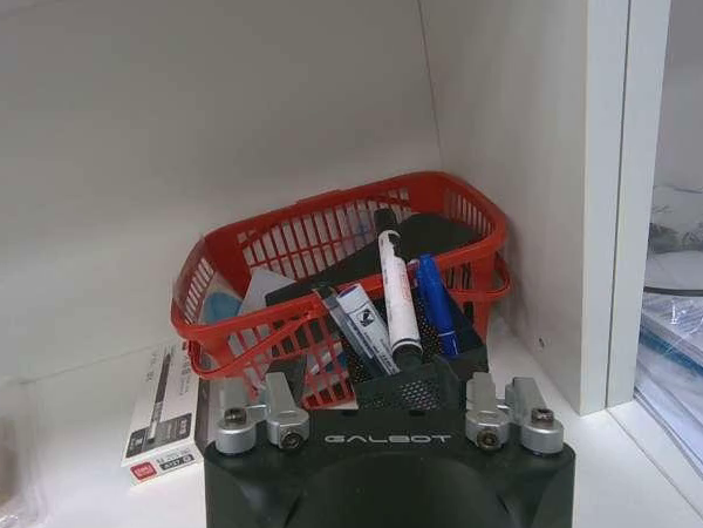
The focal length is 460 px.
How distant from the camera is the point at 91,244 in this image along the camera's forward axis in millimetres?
443

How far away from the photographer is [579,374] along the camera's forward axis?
291mm

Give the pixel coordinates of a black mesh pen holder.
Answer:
(408, 380)

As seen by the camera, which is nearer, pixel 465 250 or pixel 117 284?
pixel 465 250

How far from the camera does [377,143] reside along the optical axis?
444mm

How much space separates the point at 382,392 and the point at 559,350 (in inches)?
5.84

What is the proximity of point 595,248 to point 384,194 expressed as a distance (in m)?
0.24

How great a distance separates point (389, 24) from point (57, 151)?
0.31 m

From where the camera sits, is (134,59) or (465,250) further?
(134,59)

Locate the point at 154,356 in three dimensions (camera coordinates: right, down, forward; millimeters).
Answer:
(-194, 91, 448)

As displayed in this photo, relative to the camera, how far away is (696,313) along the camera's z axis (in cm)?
29.9

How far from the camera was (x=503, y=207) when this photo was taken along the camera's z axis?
341 mm

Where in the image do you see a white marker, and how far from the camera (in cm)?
[395, 292], 27.7 cm

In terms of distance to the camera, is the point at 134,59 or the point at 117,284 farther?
the point at 117,284

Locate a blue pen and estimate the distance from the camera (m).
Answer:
(435,303), 0.280 m

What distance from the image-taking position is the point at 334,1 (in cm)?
38.2

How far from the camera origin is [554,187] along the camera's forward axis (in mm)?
259

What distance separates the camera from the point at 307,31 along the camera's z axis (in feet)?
1.27

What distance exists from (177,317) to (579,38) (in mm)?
282

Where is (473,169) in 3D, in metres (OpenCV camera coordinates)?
(0.101, -0.078, 0.378)
